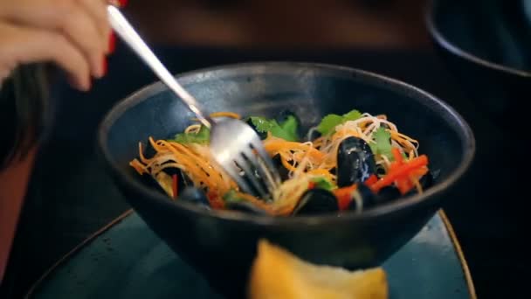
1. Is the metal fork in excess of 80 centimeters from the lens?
Nope
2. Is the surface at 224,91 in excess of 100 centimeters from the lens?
Nope
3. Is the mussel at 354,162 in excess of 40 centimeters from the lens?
Yep
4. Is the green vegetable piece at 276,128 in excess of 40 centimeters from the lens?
Yep
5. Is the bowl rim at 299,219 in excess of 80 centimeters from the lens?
Nope
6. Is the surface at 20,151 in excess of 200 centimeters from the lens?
Nope
